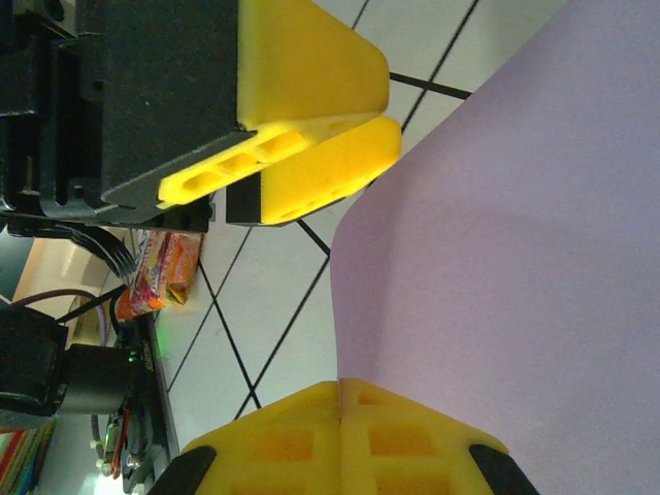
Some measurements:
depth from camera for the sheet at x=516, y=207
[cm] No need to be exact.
Approx. 15 cm.
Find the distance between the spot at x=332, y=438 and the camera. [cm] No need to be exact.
Approx. 7 cm.
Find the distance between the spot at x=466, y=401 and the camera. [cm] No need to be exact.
Approx. 14 cm.
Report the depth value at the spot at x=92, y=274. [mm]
Approx. 658 mm.
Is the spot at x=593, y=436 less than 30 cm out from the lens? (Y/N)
Y.
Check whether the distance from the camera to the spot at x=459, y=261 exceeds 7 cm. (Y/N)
Y.
